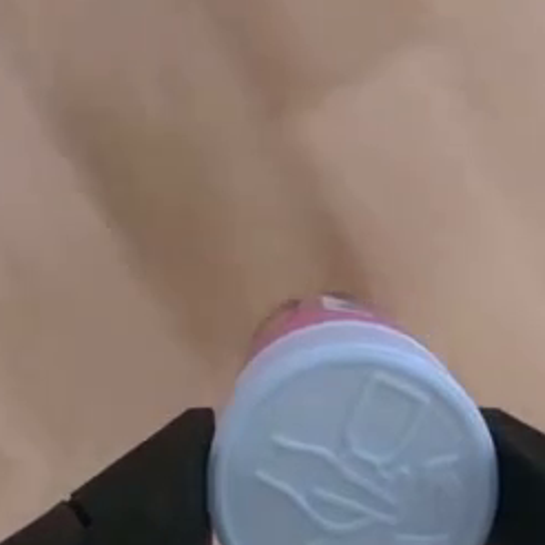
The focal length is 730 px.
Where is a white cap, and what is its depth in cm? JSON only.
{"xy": [355, 450], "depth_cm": 9.2}
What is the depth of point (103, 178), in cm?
17.7
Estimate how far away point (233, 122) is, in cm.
17.7
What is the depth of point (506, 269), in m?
0.191
